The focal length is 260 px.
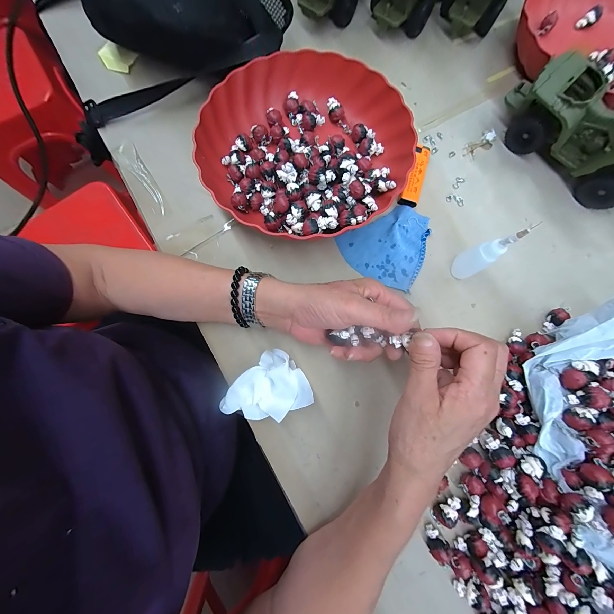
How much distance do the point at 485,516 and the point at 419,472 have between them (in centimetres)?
14.5

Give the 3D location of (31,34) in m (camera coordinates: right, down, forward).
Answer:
(-0.740, -0.731, 0.703)

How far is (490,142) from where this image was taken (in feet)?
1.158

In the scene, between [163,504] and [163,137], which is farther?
[163,137]

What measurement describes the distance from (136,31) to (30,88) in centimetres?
64.1

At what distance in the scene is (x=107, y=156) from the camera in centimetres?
38.1

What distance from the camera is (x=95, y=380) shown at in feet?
0.670

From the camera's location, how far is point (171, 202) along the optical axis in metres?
0.338

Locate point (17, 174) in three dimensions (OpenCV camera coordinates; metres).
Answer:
(-0.795, -0.364, 0.720)

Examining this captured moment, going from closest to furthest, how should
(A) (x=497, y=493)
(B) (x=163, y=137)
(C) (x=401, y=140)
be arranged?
1. (A) (x=497, y=493)
2. (C) (x=401, y=140)
3. (B) (x=163, y=137)

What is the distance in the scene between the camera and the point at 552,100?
0.291 m

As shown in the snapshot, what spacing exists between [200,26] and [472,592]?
64.5cm

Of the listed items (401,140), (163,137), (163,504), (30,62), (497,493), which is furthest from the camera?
(30,62)

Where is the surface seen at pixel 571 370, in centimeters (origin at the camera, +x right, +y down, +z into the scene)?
(25.4, 6.1, 25.2)

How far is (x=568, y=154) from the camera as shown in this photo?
1.066 ft

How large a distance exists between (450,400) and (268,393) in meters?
0.178

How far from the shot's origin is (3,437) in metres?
0.151

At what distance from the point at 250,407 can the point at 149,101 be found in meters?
0.407

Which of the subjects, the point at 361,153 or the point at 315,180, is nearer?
the point at 315,180

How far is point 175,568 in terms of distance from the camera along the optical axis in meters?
0.202

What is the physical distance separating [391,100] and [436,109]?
0.305 feet

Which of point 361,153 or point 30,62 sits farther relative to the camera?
point 30,62

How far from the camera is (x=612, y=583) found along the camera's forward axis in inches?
8.68
